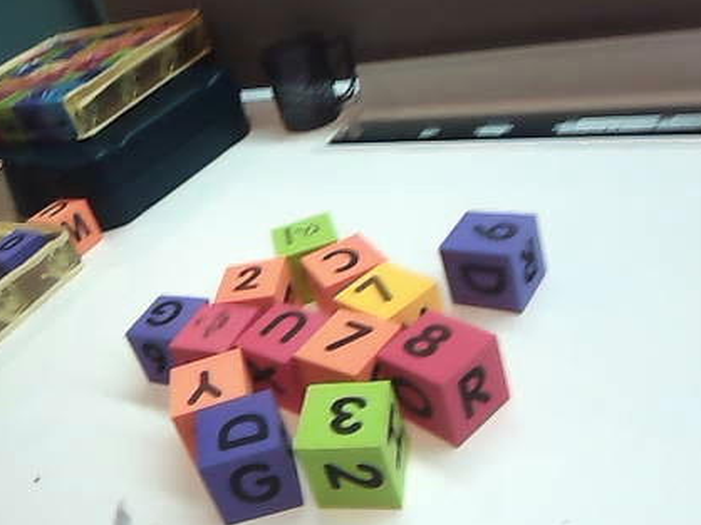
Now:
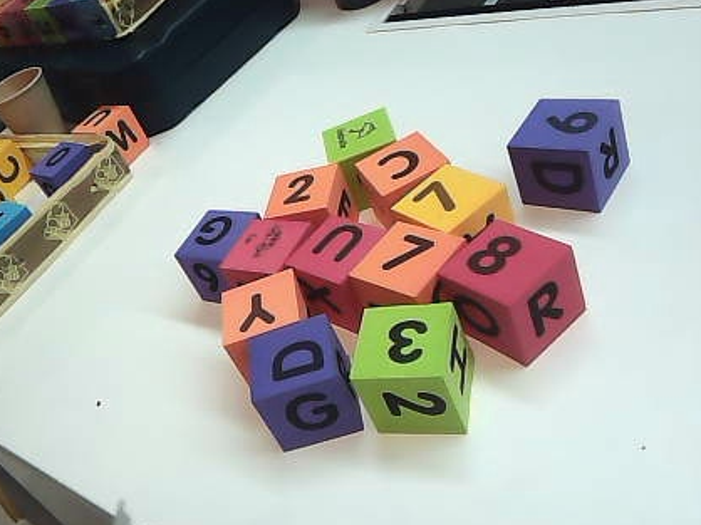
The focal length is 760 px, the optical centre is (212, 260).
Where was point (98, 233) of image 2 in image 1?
[46, 318]
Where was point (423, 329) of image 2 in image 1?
[362, 404]
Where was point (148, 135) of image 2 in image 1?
[101, 229]
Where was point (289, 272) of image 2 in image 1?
[236, 351]
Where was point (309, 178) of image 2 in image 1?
[257, 269]
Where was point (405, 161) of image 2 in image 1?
[346, 258]
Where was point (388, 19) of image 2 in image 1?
[330, 142]
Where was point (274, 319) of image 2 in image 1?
[221, 393]
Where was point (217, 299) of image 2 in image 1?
[164, 378]
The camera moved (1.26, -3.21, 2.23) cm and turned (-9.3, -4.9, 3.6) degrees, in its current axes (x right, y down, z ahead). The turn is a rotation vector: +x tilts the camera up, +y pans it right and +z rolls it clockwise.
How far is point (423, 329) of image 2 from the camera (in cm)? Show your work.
In image 1: (362, 404)
Lens distortion: small
Corrected for the turn = (362, 404) rotated by (9.3, 4.9, -3.6) degrees = (433, 269)
Disparity in y = 269 - 329 = -60 px
Pixels from centre = 269 - 260 = 9 px
Depth = (focal length · move down - pixels from centre · move ahead) / disparity = (760 · (-3.21) - 9 · 2.23) / (-60) = (-2439.6 - 20.07) / (-60) = -2459.67 / (-60) = 41.0 cm
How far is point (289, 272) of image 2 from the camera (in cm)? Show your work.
In image 1: (236, 351)
Lens distortion: small
Corrected for the turn = (236, 351) rotated by (9.3, 4.9, -3.6) degrees = (303, 224)
Disparity in y = 224 - 272 = -48 px
Pixels from centre = 224 - 260 = -36 px
Depth = (focal length · move down - pixels from centre · move ahead) / disparity = (760 · (-3.21) - (-36) · 2.23) / (-48) = (-2439.6 - (-80.28)) / (-48) = -2359.32 / (-48) = 49.2 cm
